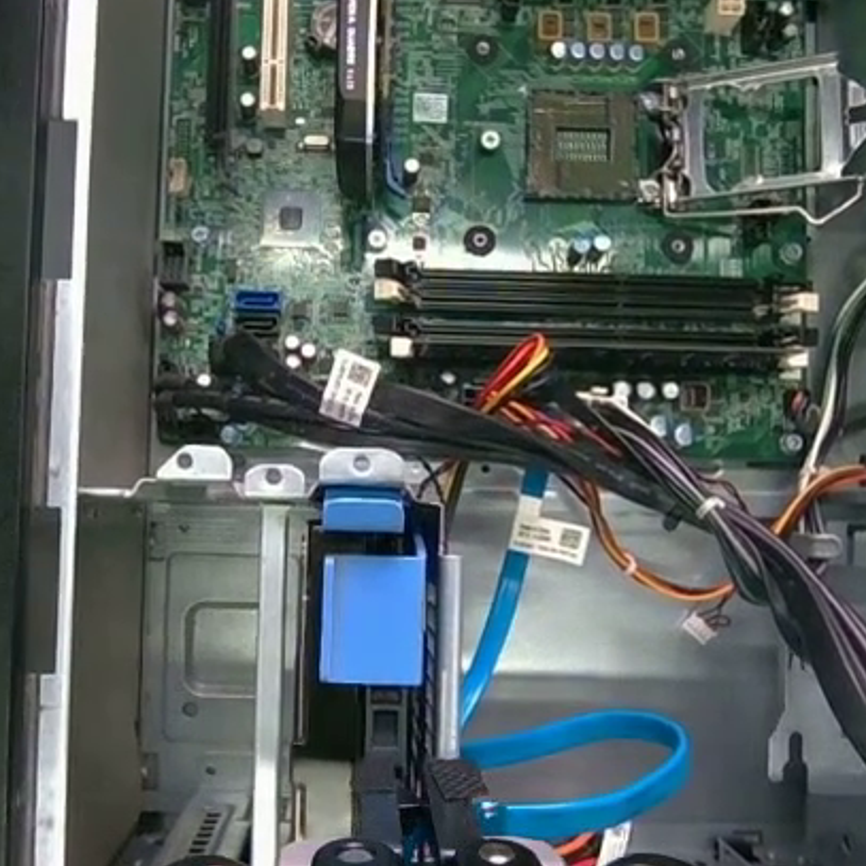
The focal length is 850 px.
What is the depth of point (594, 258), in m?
0.316
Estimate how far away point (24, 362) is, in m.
0.157
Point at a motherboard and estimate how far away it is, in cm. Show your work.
Pixel: (439, 158)
Endpoints: (167, 180), (800, 211)
Size in the image = √((800 − 167)² + (211 − 180)²) = 634 px
True size ≈ 23.0 cm
Depth = focal length × true size / size in the image = 850 × 23.0 / 634 = 30.8 cm
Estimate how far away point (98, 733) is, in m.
0.252
